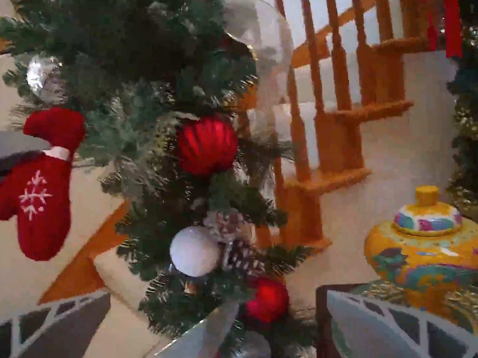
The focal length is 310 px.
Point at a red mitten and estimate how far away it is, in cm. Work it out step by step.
Pixel: (33, 193)
Endpoints: (24, 254), (47, 109)
Size in the image = sqrt((47 - 24)^2 + (254 - 109)^2) = 147 px
Actual size ≈ 12.1 cm
Distance from the camera = focal length * actual size / size in the image = 310 * 12.1 / 147 = 25.5 cm
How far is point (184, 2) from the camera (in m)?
0.338
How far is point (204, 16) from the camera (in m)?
0.335
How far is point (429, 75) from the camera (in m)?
0.885
